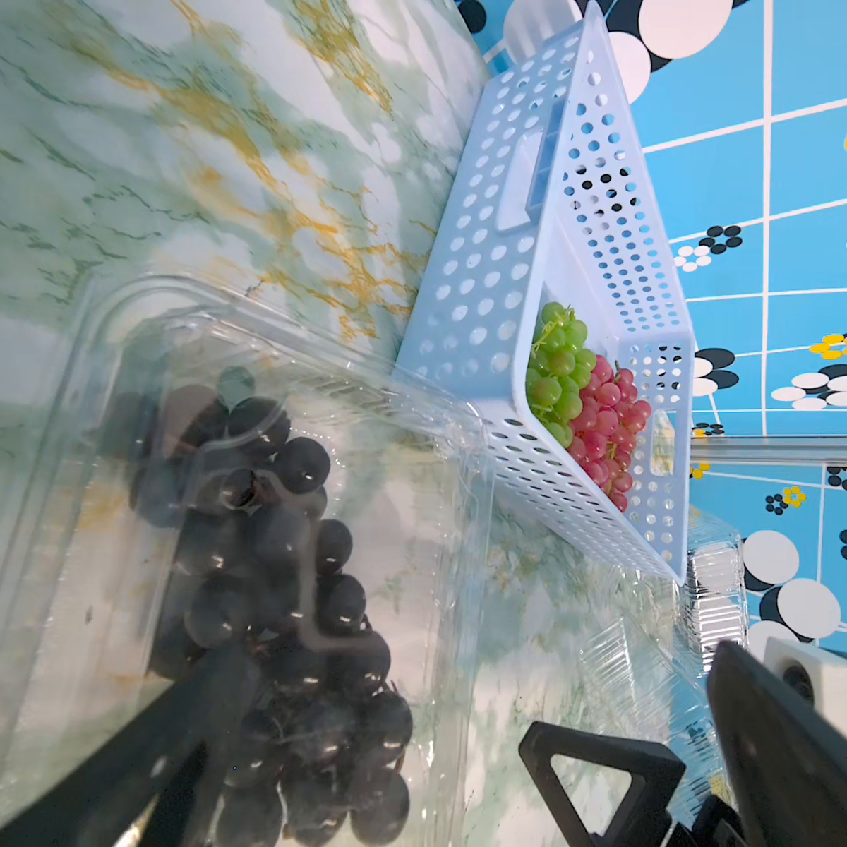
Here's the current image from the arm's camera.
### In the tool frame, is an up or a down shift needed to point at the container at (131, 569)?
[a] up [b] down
[b] down

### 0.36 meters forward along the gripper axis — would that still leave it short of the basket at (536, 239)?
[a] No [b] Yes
[a] No

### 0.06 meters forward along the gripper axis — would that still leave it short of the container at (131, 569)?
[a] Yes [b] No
[b] No

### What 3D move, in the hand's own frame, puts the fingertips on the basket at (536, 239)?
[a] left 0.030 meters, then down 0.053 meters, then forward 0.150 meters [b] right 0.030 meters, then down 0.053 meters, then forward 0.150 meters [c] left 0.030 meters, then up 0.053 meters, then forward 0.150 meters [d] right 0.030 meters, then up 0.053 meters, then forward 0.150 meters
[d] right 0.030 meters, then up 0.053 meters, then forward 0.150 meters

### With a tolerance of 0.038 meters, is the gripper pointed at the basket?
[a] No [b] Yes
[a] No

